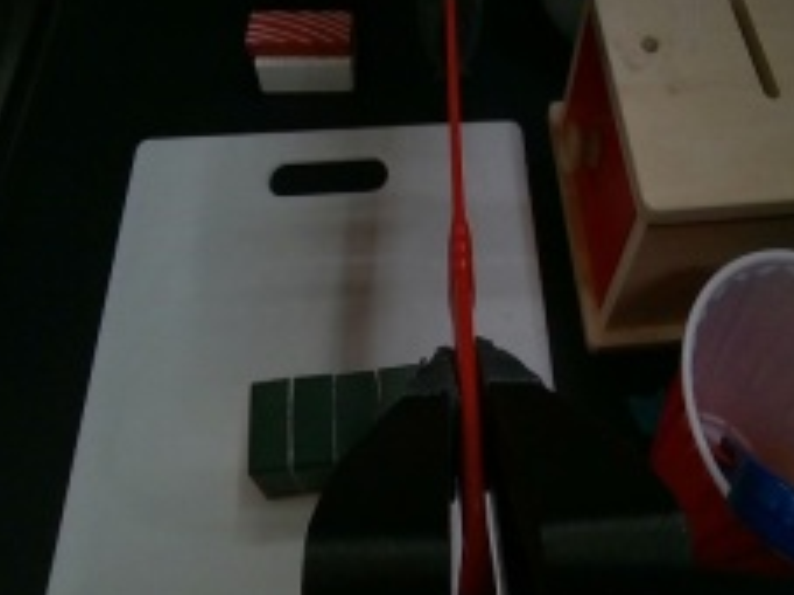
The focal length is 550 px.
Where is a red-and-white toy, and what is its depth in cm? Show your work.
Position in the image: (299, 43)
Edges: (250, 52), (351, 52)
Size in pixels = 351 - 250 = 101 px
True size ≈ 7.1 cm
Distance from the camera = focal length · true size / size in pixels = 550 · 7.1 / 101 = 38.7 cm
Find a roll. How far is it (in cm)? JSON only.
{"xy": [348, 421], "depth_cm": 27.3}
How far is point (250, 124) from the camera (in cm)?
38.8
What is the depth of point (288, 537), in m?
0.29
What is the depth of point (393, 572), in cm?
7.1
